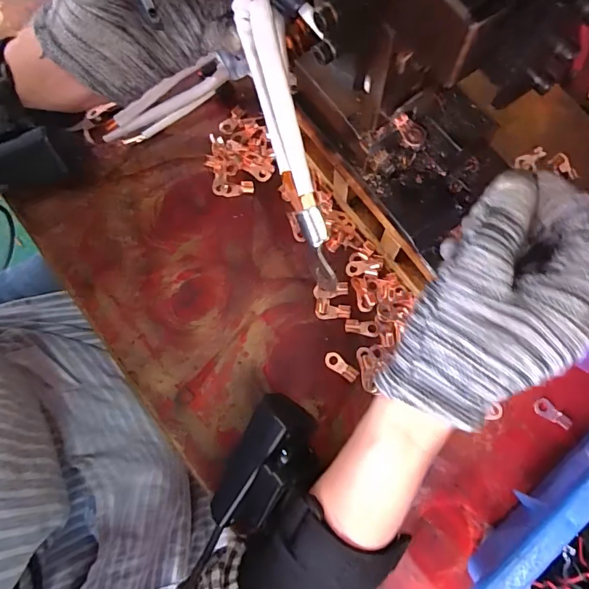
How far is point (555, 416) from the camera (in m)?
0.304
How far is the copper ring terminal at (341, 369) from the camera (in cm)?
31.1
